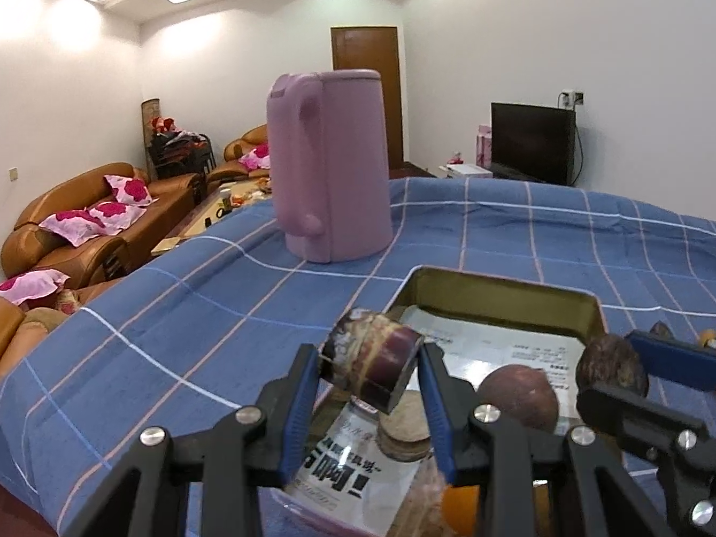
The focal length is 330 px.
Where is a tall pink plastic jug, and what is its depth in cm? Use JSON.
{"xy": [324, 120], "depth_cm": 30.1}
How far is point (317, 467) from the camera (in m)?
0.14
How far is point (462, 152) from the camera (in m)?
2.81
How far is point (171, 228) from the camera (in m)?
2.28
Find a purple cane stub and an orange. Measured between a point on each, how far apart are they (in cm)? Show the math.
Purple cane stub: pixel (369, 352), depth ≈ 10.9 cm
Orange: pixel (458, 501), depth ≈ 10.8 cm
Offset in the image plane ≈ 7.9 cm
Depth offset = 10.9 − 10.8 = 0.1 cm
Total distance = √(offset in the image plane² + depth offset²) = √(7.9² + 0.1²) = 7.9 cm
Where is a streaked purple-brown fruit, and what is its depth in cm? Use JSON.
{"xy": [521, 390], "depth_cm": 13.8}
